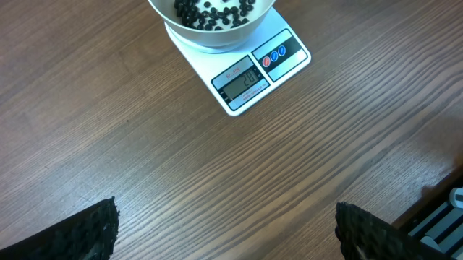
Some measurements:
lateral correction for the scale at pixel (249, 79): right
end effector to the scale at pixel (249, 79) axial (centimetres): 26
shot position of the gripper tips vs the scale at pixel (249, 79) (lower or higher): lower
